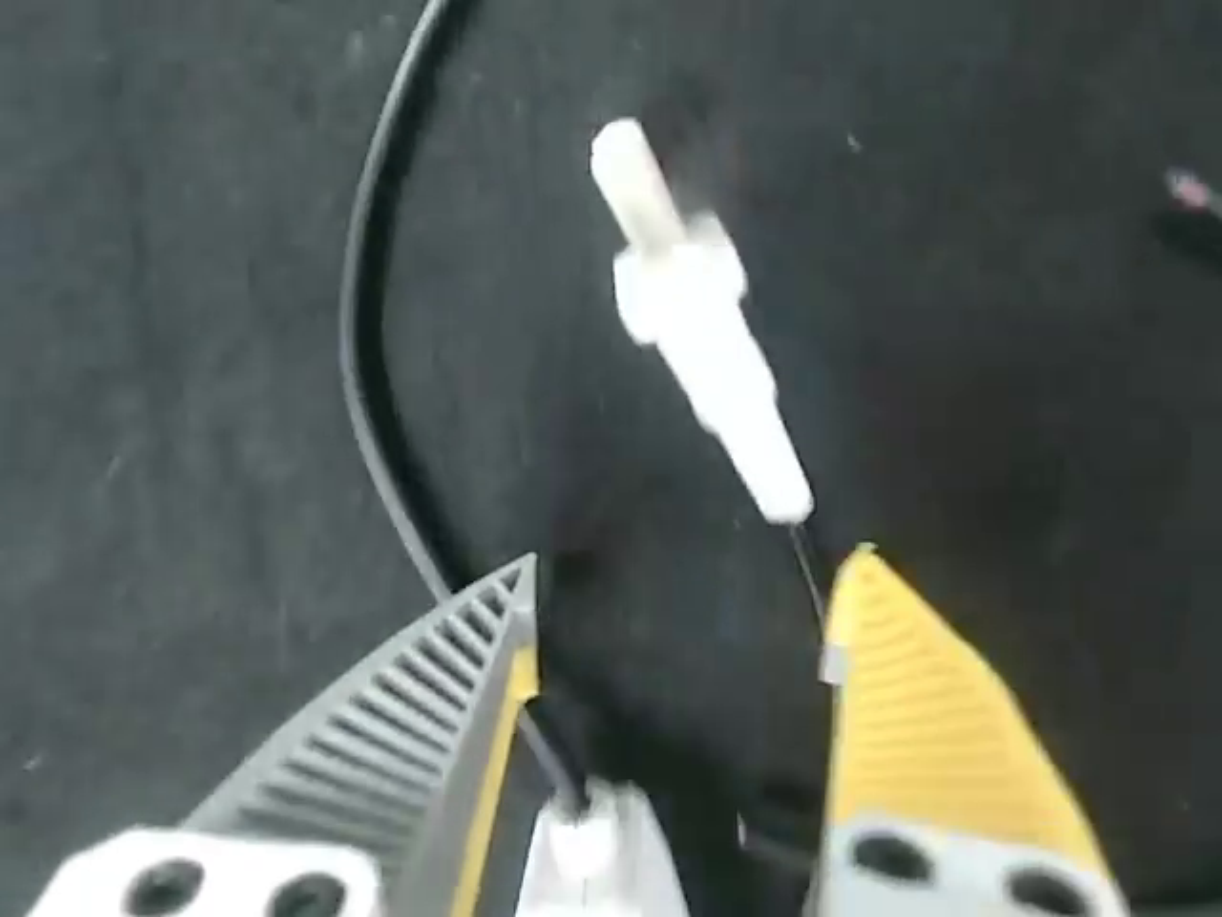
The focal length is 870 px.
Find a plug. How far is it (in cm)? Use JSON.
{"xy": [697, 316], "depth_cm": 10.8}
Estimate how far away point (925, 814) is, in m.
0.08
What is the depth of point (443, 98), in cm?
10.2
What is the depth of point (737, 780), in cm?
13.4
